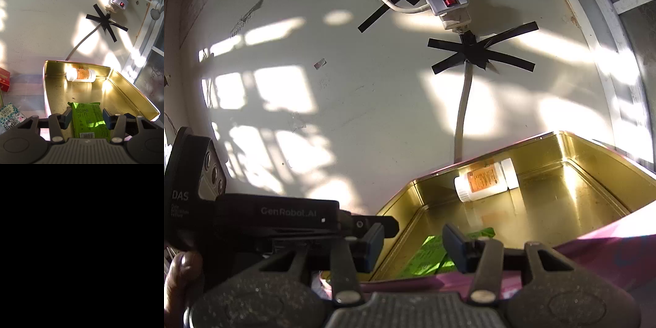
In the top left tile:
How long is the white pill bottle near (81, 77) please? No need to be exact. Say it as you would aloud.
twelve centimetres
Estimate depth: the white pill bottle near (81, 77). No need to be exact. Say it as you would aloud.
thirty-seven centimetres
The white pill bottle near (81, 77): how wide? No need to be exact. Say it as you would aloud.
five centimetres
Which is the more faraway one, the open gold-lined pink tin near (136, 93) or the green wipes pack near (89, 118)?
the open gold-lined pink tin
